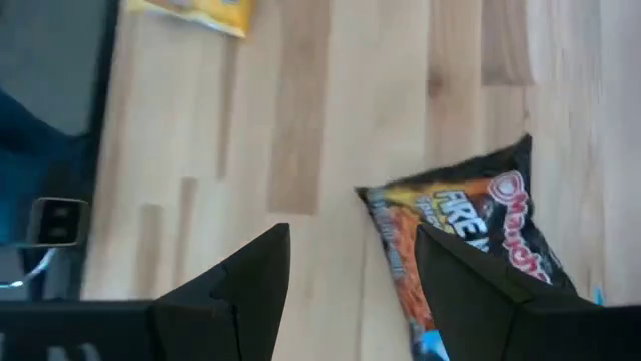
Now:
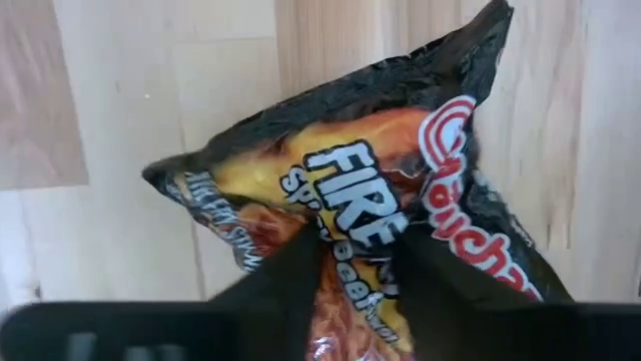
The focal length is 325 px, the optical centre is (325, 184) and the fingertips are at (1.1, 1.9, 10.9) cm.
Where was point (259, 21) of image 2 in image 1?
[415, 146]
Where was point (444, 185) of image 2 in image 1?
[514, 217]
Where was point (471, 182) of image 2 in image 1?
[529, 223]
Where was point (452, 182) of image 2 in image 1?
[518, 216]
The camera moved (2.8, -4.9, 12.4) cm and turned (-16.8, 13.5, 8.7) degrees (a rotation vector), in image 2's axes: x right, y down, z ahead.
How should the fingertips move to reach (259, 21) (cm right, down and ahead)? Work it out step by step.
Same point in image 1: (415, 146)
Lens distortion: small
With the camera's turn undone = (415, 146) rotated by (16.8, -13.5, -8.7) degrees = (326, 38)
Shift in x = 326 - 259 = 67 px
Pixels from centre = 326 - 325 = 1 px
Depth = (focal length × move right - pixels from centre × move ahead) / shift = (325 × 2.8 - 1 × 12.4) / 67 = (910 - 12.4) / 67 = 897.6 / 67 = 13.4 cm
Right of the camera = (x - centre x) × depth / focal length = (259 - 325) × 13.4 / 325 = -2.7 cm
Down from the camera = (y - centre y) × depth / focal length = (21 - 184) × 13.4 / 325 = -6.7 cm
From the fingertips = (right, down, depth) - fingertips = (-2.7, -6.7, 13.4) - (1.1, 1.9, 10.9) = (-3.8, -8.6, 2.5) cm
Between the fingers? no
